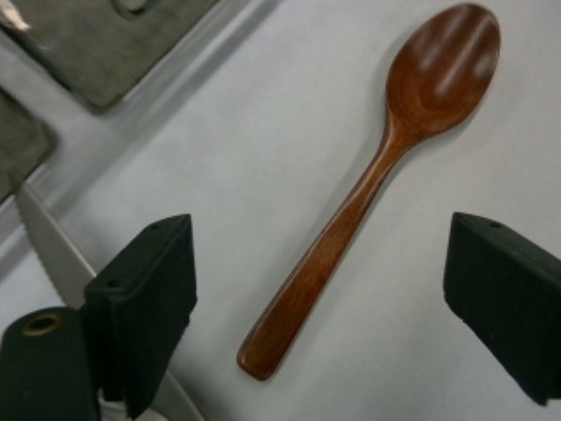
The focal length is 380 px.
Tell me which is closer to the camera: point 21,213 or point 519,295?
point 519,295

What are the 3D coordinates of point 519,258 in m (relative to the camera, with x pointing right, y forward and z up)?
(0.047, 0.073, -0.009)

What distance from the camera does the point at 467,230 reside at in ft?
0.288

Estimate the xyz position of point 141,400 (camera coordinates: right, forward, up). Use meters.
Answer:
(-0.026, 0.070, -0.035)

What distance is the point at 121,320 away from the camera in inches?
2.53

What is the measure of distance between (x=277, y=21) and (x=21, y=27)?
10.9 centimetres

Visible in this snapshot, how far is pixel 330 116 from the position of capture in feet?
0.568

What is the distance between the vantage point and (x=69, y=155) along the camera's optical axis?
17.0 centimetres

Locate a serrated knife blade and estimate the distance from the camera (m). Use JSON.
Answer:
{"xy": [42, 241], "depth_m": 0.141}

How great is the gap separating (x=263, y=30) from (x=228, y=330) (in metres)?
0.139

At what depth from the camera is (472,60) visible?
15.8 cm

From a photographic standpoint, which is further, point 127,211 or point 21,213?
point 127,211

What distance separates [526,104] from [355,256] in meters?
0.110

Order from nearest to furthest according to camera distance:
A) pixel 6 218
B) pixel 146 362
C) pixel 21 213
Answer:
pixel 146 362
pixel 21 213
pixel 6 218

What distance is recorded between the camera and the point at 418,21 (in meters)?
0.184

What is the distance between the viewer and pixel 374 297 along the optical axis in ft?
0.508

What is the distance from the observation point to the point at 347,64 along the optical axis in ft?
0.588

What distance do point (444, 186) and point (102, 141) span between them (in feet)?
0.502
